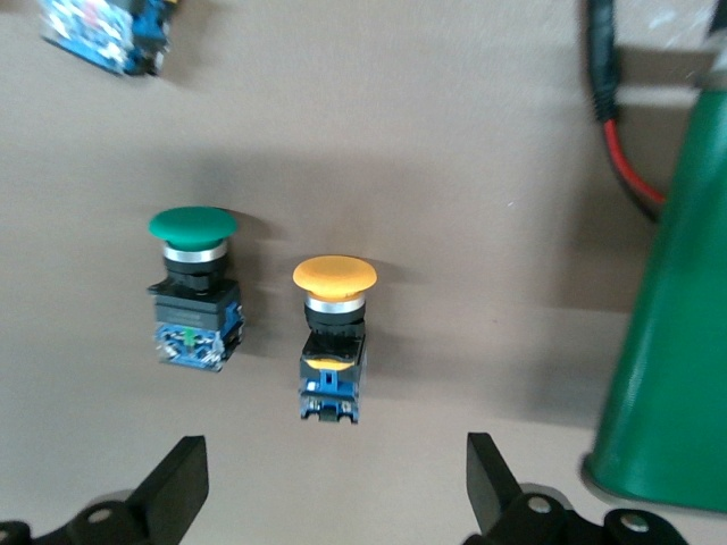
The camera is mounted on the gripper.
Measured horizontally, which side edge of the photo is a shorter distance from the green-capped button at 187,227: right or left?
left
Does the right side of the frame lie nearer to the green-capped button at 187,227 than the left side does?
no
